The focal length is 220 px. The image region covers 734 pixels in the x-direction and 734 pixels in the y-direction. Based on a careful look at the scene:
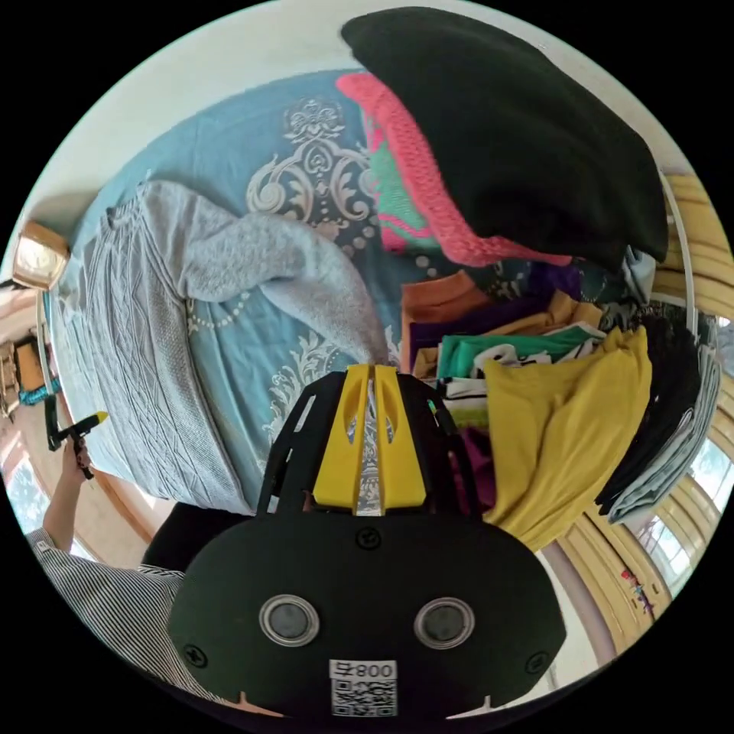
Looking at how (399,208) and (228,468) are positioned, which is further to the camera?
(228,468)

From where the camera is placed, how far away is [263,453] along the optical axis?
0.560m

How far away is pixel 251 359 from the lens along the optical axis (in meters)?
0.478

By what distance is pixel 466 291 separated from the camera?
37.0 cm

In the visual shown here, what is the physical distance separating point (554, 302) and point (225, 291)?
729 mm

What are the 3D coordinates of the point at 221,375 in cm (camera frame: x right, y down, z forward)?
(-39.0, 0.2, 48.7)

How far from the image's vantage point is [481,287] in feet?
1.434

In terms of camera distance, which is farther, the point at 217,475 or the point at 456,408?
the point at 217,475

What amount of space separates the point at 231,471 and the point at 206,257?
2.068 ft

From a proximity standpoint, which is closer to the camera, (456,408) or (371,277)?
(456,408)

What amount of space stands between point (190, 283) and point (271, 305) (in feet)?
0.730

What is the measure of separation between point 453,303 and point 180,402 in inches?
29.77

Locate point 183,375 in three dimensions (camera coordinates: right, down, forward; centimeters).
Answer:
(-51.7, 0.3, 46.6)

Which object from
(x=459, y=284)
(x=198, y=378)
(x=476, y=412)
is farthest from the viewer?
(x=198, y=378)

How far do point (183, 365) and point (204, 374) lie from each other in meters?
0.070

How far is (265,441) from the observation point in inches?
21.59

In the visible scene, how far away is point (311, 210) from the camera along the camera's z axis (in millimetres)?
389

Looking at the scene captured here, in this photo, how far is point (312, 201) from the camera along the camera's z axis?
38.2 cm

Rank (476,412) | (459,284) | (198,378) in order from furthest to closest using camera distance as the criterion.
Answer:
(198,378), (459,284), (476,412)

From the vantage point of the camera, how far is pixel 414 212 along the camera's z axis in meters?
0.303

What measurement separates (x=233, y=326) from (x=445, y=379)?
48.1 cm

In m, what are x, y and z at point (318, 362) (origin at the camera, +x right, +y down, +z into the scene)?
(-0.120, -0.026, 0.489)

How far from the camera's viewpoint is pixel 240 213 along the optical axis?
373 millimetres
